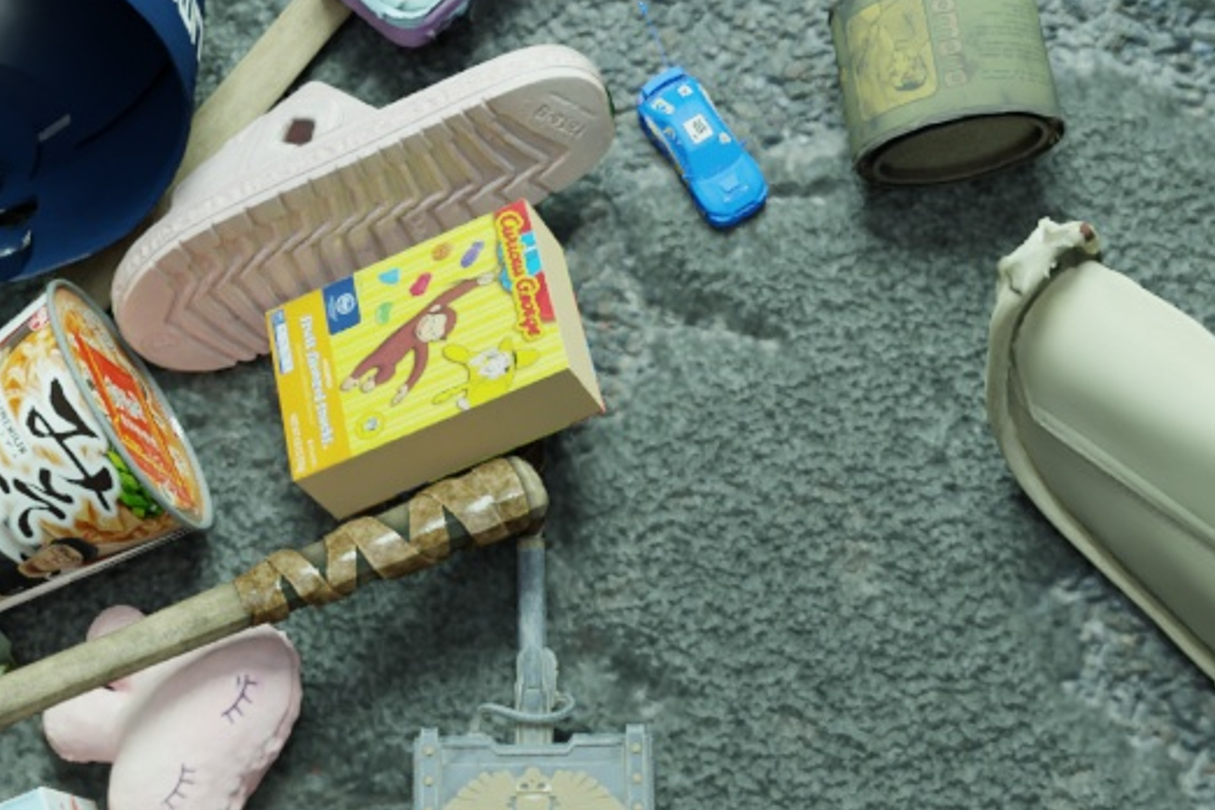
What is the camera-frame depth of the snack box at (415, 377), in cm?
90.8
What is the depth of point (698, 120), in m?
0.931
